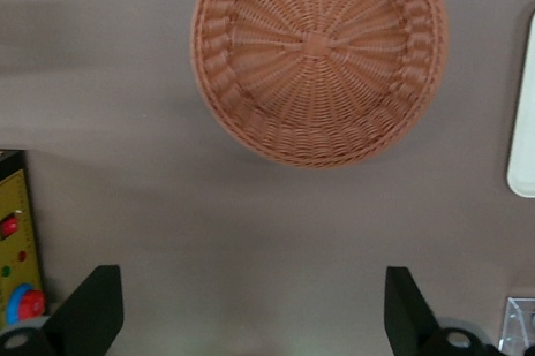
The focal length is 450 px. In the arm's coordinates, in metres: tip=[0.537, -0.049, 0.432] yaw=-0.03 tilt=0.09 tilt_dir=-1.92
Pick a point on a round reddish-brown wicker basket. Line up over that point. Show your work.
Round reddish-brown wicker basket: pixel (318, 21)
Where the gripper would land: (287, 89)
Offset right in the image ≈ 0.039 m
Offset up in the image ≈ 0.084 m
Image right, in the arm's axes = (cos(yaw), sin(yaw)) = (cos(-0.03), sin(-0.03)) = (1.000, -0.030)
Image up, in the arm's axes = (-sin(yaw), cos(yaw)) = (0.030, 1.000)
Move = offset right · image right + offset up · image up = 0.039 · (1.000, -0.030) + 0.084 · (0.030, 1.000) = (0.042, 0.083) m
Target = tip + move = (0.537, -0.049) + (0.042, 0.083) = (0.579, 0.034) m
Length of the move = √(0.042² + 0.083²) = 0.093 m
Lined up to begin with (within 0.02 m)? 0.093 ≥ 0.02, so no
